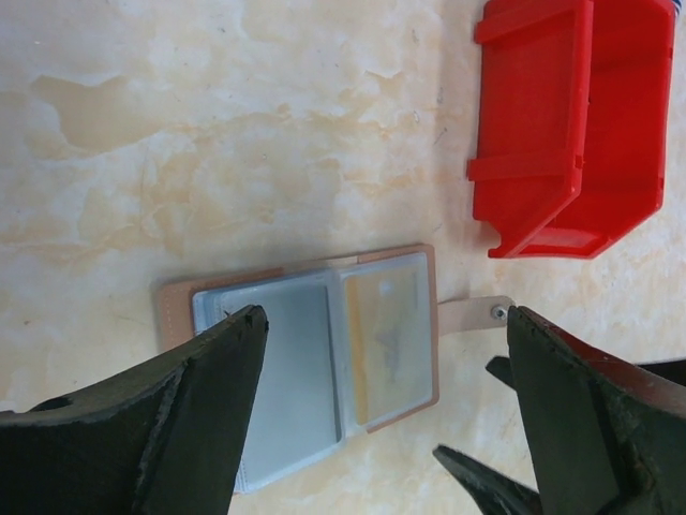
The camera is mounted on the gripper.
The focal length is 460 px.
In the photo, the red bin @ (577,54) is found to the right of the gripper.
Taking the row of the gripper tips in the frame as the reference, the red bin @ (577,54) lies above it.
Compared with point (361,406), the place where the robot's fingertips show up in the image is higher.
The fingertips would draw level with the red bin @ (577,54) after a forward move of 0.161 m.
